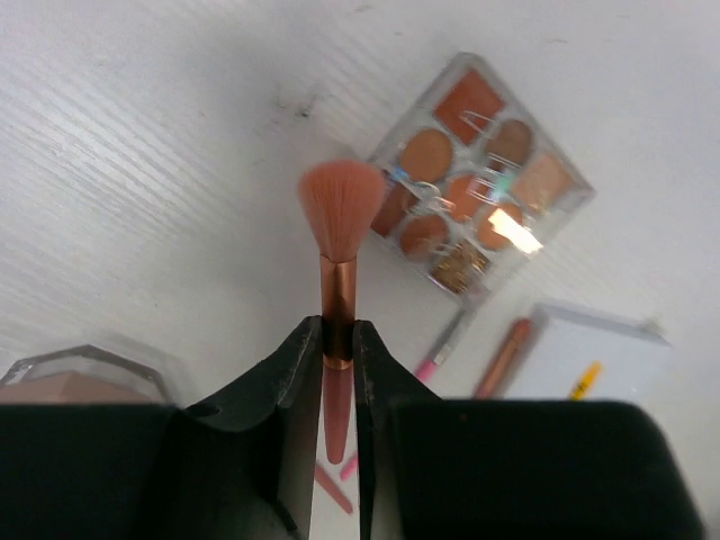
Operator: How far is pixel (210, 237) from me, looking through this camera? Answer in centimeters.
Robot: About 15.0 centimeters
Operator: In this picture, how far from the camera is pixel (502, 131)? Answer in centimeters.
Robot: About 14.7 centimeters
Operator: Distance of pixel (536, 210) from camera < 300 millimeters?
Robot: Yes
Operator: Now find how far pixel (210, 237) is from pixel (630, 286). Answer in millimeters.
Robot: About 178 millimeters
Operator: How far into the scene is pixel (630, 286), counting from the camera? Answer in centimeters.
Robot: About 19.4 centimeters
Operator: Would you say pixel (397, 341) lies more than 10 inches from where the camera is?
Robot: No
